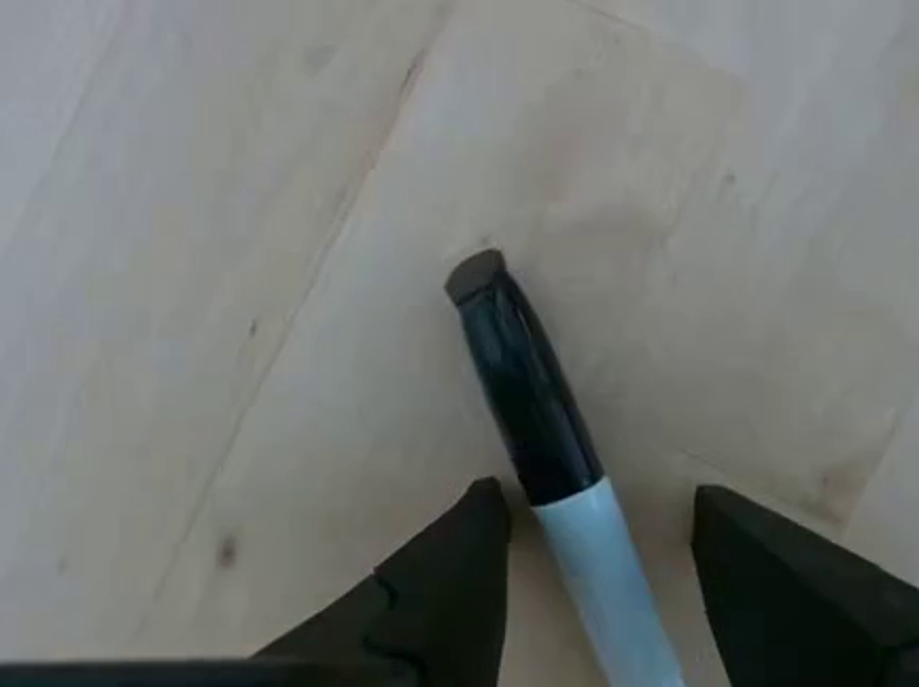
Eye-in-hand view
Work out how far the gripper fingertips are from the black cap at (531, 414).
0.9 inches
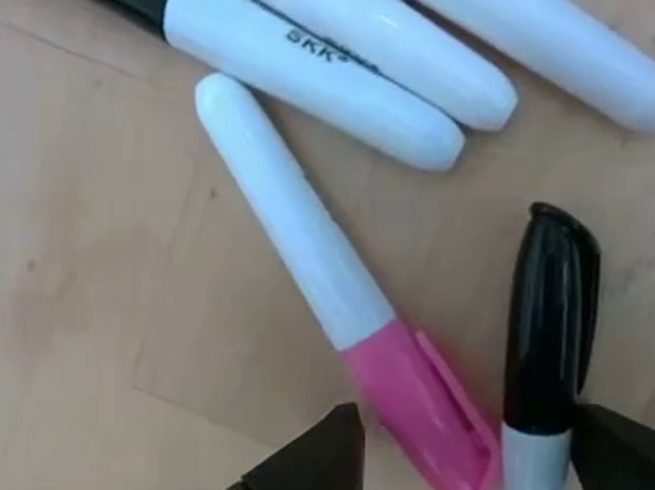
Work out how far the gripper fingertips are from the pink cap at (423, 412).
0.5 inches
